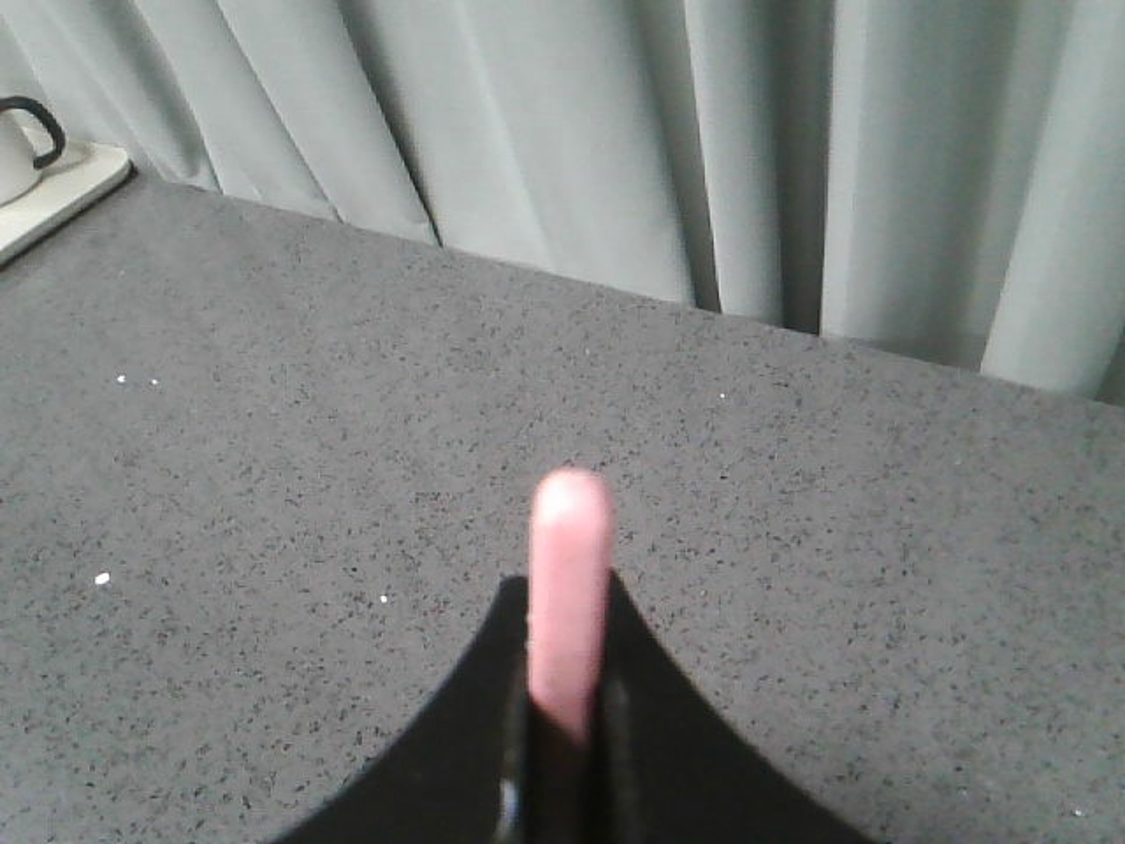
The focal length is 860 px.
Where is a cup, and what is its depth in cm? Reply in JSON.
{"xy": [25, 171], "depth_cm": 77.1}
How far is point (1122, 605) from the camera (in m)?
0.35
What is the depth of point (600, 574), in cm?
8.1
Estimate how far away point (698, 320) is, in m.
0.51
